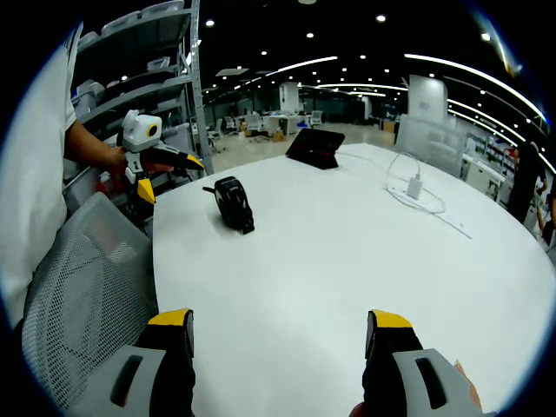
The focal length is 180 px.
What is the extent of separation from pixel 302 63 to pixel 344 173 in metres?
5.463

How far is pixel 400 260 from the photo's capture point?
24.6 centimetres

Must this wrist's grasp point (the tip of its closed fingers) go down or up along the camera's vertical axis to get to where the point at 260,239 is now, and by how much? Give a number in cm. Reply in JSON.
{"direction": "up", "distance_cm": 3.1}

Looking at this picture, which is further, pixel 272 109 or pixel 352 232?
pixel 272 109

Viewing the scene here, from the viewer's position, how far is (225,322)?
18.7 cm

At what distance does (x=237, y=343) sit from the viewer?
166mm

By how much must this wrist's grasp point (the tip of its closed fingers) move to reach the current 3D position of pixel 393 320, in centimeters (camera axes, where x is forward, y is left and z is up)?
(-4.1, -6.4, 0.2)

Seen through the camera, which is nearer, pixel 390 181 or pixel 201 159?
pixel 390 181

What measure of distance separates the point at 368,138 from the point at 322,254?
4529 millimetres

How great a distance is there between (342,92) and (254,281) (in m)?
6.575

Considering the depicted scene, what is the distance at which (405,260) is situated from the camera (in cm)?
24.5

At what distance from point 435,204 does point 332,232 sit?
356 millimetres

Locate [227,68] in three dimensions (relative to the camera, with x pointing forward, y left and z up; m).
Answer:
(3.541, 1.467, 4.178)

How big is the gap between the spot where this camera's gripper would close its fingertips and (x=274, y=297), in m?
0.098

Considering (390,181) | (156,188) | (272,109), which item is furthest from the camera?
(272,109)

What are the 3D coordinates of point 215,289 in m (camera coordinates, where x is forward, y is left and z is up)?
(0.227, 0.089, -0.093)

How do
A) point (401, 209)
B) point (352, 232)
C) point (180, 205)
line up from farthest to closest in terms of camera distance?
1. point (180, 205)
2. point (401, 209)
3. point (352, 232)

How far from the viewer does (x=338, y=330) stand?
0.568 feet

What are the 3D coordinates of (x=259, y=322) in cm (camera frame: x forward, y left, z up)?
(18.8, 2.5, -11.7)

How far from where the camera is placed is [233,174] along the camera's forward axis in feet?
1.906

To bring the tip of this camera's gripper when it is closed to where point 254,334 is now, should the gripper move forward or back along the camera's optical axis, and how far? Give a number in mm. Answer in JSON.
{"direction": "forward", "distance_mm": 50}

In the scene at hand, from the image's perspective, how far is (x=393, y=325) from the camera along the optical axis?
3.12 inches

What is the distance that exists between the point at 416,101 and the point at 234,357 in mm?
5540

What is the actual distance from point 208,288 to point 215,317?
0.047m

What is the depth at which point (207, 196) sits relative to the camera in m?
0.461

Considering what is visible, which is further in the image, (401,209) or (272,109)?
(272,109)

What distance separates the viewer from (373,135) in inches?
161.88
